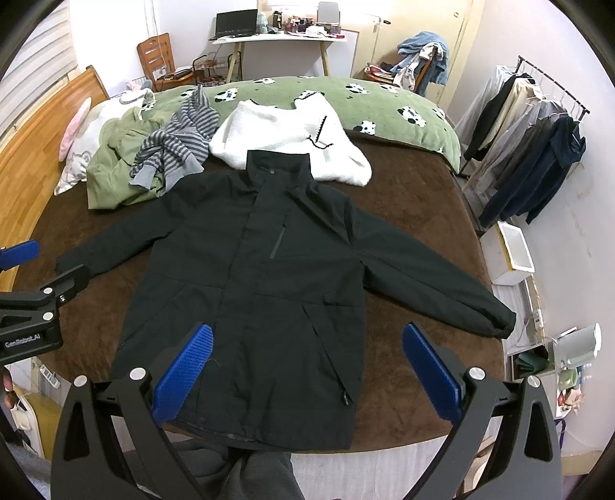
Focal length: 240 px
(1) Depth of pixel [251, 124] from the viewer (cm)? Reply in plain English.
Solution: About 70.1 cm from the camera.
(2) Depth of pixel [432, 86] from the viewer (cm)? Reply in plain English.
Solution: About 166.1 cm from the camera.
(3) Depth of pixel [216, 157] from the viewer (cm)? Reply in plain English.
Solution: About 75.6 cm from the camera.
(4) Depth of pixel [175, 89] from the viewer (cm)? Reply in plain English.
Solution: About 83.4 cm from the camera.
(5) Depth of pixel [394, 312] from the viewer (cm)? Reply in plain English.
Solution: About 51.5 cm from the camera.
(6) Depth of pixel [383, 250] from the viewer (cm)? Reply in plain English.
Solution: About 58.6 cm from the camera.
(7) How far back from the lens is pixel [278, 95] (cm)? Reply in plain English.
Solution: Maybe 76.3 cm.
